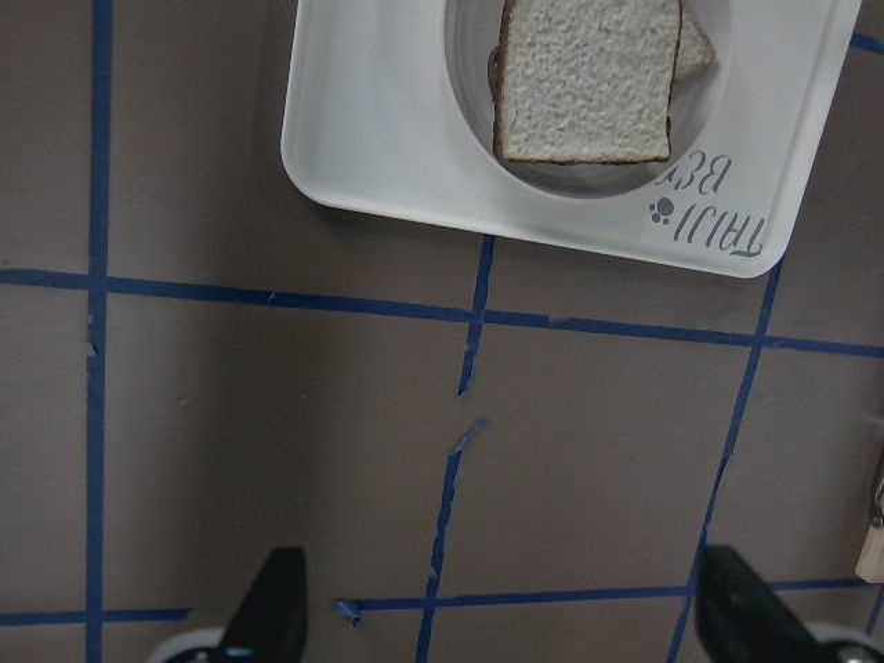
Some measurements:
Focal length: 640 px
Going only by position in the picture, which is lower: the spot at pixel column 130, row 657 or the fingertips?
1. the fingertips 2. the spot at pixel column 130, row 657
2
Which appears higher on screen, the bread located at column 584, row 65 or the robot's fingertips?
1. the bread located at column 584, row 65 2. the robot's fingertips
1
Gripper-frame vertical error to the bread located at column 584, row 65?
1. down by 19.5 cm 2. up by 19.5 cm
2
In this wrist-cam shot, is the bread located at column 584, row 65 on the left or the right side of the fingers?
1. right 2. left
1
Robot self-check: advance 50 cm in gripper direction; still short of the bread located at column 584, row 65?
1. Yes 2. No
2
